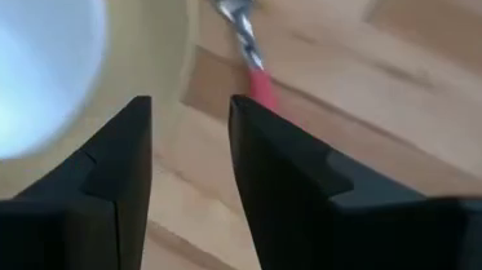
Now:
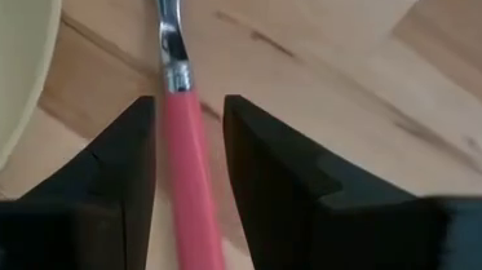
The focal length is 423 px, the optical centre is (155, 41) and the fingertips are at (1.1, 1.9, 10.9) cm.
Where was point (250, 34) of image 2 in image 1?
[291, 35]
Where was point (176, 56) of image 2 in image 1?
[253, 51]
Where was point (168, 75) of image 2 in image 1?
[248, 63]
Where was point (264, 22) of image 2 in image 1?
[296, 27]
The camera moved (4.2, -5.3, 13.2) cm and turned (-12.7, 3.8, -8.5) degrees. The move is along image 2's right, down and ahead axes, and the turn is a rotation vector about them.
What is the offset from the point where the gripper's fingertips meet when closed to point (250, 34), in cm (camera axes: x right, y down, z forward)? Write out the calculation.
Match in image 1: (291, 35)
Lens distortion: small
Corrected for the turn = (291, 35) rotated by (12.7, -3.8, 8.5) degrees = (270, -41)
Disparity in y = -41 - 34 = -75 px
Pixels from centre = -41 - 41 = -82 px
Depth = (focal length * move down - pixels from centre * move ahead) / disparity = (423 * (-5.3) - (-82) * 13.2) / (-75) = (-2241.9 - (-1082.4)) / (-75) = -1159.5 / (-75) = 15.5 cm
Right of the camera = (x - centre x) * depth / focal length = (250 - 155) * 15.5 / 423 = 3.5 cm
Down from the camera = (y - centre y) * depth / focal length = (34 - 41) * 15.5 / 423 = -0.3 cm
From the fingertips = (right, down, depth) - fingertips = (3.5, -0.3, 15.5) - (1.1, 1.9, 10.9) = (2.4, -2.2, 4.6) cm
Between the fingers? no
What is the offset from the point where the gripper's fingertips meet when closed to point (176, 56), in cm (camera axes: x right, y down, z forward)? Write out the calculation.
Match in image 1: (253, 51)
Lens distortion: small
Corrected for the turn = (253, 51) rotated by (12.7, -3.8, 8.5) degrees = (230, -31)
Disparity in y = -31 - 56 = -87 px
Pixels from centre = -31 - 41 = -72 px
Depth = (focal length * move down - pixels from centre * move ahead) / disparity = (423 * (-5.3) - (-72) * 13.2) / (-87) = (-2241.9 - (-950.4)) / (-87) = -1291.5 / (-87) = 14.8 cm
Right of the camera = (x - centre x) * depth / focal length = (176 - 155) * 14.8 / 423 = 0.7 cm
Down from the camera = (y - centre y) * depth / focal length = (56 - 41) * 14.8 / 423 = 0.5 cm
From the fingertips = (right, down, depth) - fingertips = (0.7, 0.5, 14.8) - (1.1, 1.9, 10.9) = (-0.4, -1.4, 3.9) cm
Between the fingers? no
